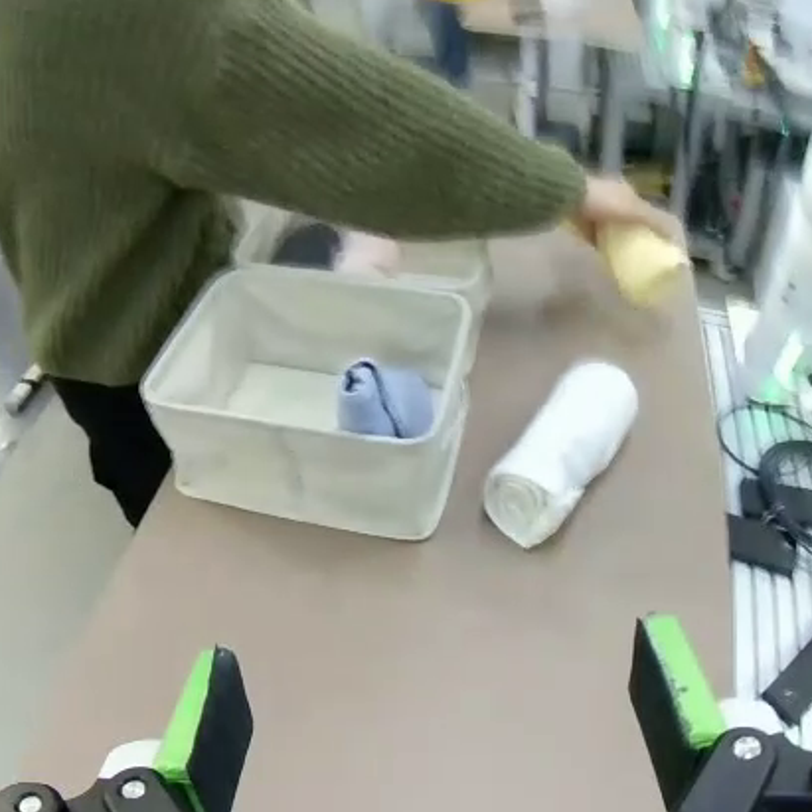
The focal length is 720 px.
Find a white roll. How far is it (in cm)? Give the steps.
Location: (573, 435)
Endpoints: (527, 425), (595, 476)
Size in pixels = √((595 − 527)² + (476 − 425)²) = 85 px
Physical size ≈ 8.5 cm
Distance from the camera = focal length × physical size ÷ size in pixels = 720 × 8.5 ÷ 85 = 72.0 cm
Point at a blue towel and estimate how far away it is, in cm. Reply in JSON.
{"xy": [386, 402], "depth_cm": 60.3}
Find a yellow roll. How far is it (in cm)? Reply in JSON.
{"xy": [645, 263], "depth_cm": 80.5}
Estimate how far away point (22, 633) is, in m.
1.59
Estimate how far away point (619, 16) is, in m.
2.12
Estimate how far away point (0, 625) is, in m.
1.60
